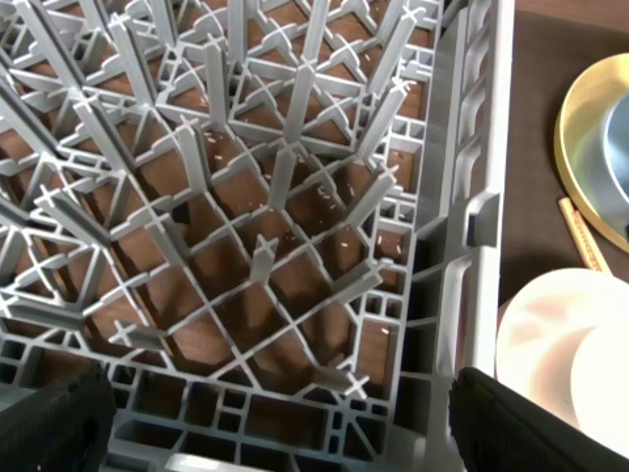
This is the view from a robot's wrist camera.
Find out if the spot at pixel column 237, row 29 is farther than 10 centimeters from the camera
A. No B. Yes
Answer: B. Yes
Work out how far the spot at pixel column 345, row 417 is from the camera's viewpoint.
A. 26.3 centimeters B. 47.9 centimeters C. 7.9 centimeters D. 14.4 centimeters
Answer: A. 26.3 centimeters
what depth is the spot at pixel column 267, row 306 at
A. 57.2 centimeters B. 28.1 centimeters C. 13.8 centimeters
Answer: B. 28.1 centimeters
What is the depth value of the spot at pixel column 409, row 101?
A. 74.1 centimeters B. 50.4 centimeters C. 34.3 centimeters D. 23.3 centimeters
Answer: C. 34.3 centimeters
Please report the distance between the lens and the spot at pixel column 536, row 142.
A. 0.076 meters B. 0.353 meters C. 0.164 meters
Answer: B. 0.353 meters
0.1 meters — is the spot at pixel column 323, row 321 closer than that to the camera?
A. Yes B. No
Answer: B. No
